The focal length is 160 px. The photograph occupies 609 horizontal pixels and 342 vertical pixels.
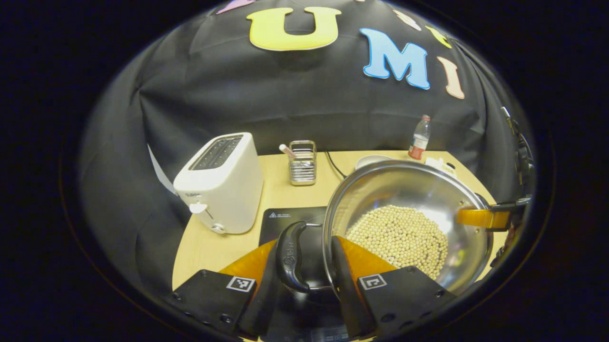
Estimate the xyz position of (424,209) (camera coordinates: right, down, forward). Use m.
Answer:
(0.226, 0.076, 0.212)

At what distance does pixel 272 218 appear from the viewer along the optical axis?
0.988 feet

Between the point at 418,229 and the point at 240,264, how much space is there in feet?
0.84

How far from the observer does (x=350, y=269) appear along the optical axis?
80mm

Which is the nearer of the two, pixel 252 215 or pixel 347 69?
pixel 252 215

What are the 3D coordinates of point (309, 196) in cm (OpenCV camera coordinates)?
(1.7, 7.2, 42.2)

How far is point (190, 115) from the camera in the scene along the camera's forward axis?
40.4 cm

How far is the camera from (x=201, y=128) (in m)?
0.46

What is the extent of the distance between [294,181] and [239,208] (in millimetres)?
208

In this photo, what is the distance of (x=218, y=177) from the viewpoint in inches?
8.79

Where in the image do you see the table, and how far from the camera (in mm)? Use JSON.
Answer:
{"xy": [280, 185], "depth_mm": 464}

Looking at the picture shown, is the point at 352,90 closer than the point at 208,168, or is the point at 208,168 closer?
the point at 208,168

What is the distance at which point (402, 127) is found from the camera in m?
0.55

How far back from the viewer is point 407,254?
0.15 m

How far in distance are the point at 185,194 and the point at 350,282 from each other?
0.909 ft

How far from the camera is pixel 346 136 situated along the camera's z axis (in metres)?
0.57

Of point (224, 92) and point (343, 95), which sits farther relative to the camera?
point (343, 95)

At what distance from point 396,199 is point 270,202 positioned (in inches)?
12.38
